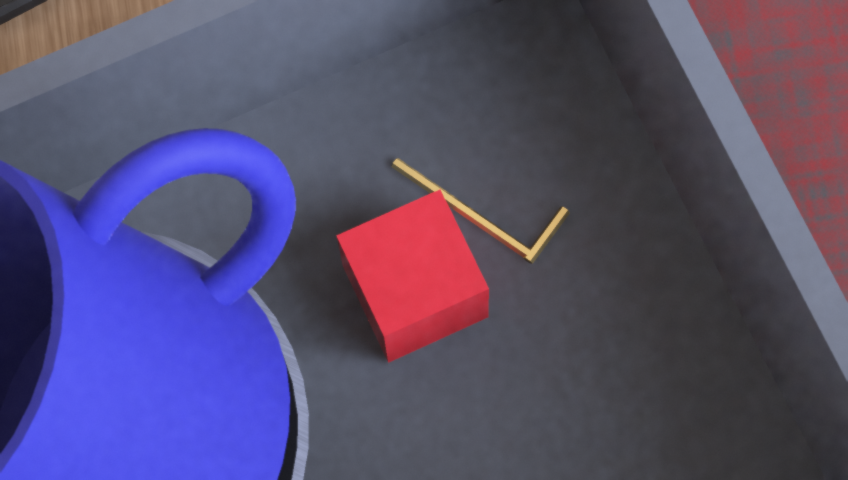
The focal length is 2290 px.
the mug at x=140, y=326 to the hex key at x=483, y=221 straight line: 15.8 cm
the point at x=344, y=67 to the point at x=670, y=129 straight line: 9.7 cm
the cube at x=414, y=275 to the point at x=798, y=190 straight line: 11.7 cm
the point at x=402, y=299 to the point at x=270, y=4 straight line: 8.4 cm
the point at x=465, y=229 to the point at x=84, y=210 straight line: 16.4 cm
